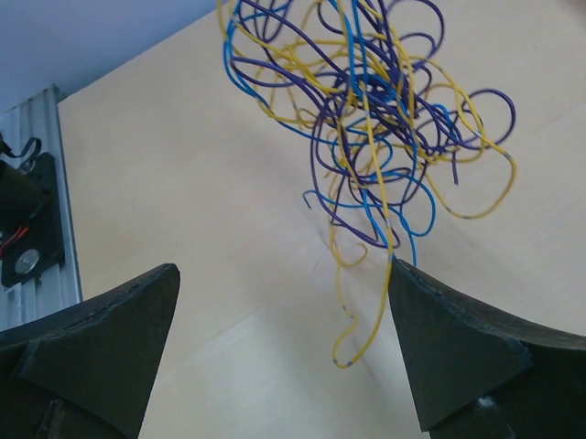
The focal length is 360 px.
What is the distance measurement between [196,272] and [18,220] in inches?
9.69

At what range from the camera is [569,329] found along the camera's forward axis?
0.222 m

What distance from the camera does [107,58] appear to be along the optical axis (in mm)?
622

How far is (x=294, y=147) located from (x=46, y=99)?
0.487 metres

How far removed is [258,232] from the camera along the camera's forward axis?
0.330 metres

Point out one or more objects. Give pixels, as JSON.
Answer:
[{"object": "loose yellow strand", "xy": [376, 326]}]

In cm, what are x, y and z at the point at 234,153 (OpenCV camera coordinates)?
(-6.5, -7.5, 39.5)

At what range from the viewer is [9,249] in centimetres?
40.5

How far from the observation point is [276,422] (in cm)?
24.3

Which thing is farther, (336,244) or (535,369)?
(336,244)

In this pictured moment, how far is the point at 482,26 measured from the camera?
0.386 meters

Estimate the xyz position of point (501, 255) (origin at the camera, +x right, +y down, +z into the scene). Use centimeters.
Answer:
(14.8, 2.4, 25.8)

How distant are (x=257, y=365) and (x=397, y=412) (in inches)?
4.01

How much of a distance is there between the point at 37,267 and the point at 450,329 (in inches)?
16.69

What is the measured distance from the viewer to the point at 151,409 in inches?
10.74

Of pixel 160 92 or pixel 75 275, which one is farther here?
pixel 160 92

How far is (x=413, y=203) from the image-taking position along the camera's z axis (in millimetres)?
300

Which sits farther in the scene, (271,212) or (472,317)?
(271,212)
